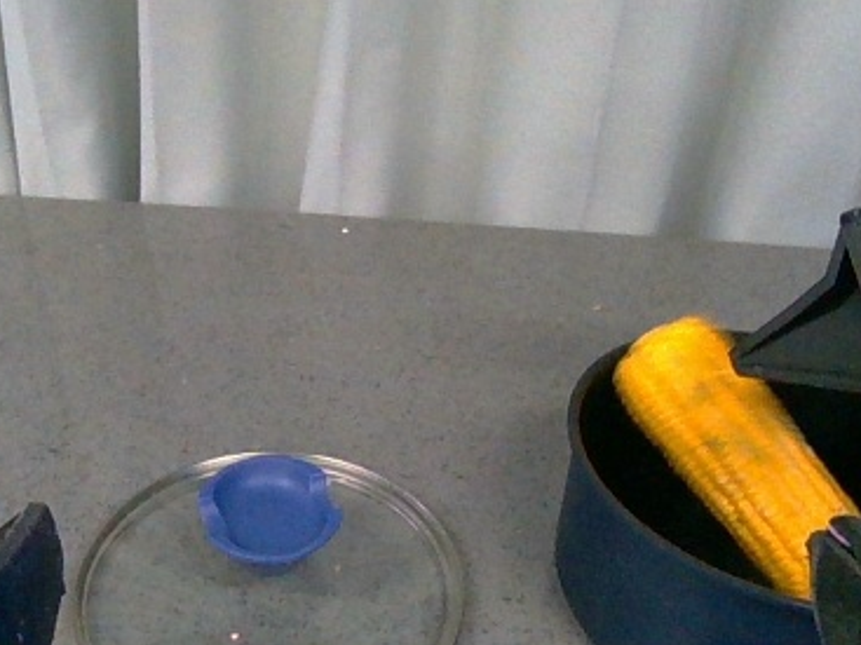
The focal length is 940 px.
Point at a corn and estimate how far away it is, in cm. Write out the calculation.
Location: (714, 421)
Edge pixels: (694, 493), (786, 416)
Size in the image = sqrt((786 - 694)^2 + (493 - 416)^2) = 120 px
Real size ≈ 4.8 cm
Depth = focal length * real size / size in the image = 940 * 4.8 / 120 = 37.6 cm
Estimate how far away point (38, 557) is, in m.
0.095
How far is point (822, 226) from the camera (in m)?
0.712
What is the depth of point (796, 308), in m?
0.352
